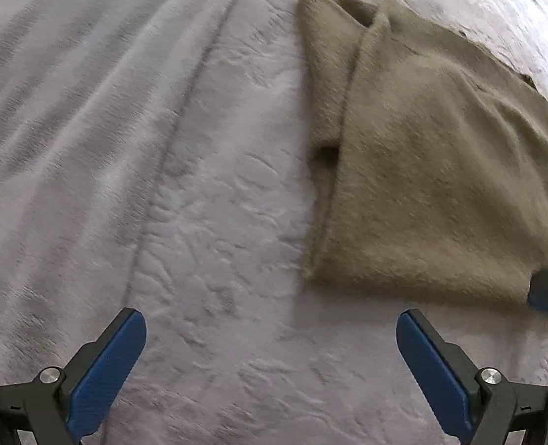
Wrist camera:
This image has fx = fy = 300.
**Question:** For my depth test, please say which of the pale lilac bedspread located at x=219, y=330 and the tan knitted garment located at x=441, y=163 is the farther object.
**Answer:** tan knitted garment

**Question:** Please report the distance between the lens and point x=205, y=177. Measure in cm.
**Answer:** 15.9

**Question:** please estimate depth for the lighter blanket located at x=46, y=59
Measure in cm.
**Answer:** 13.4

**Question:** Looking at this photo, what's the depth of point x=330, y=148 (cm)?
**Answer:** 17.4

